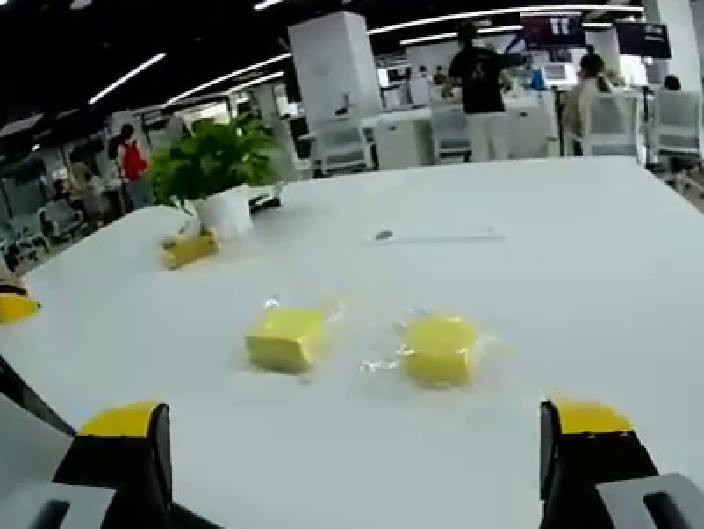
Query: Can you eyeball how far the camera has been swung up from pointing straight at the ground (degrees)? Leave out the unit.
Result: 65
